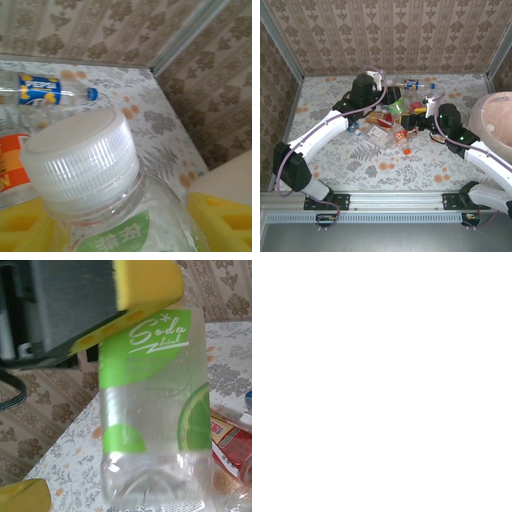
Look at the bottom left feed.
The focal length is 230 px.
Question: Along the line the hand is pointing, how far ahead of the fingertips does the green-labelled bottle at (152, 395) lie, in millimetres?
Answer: 32

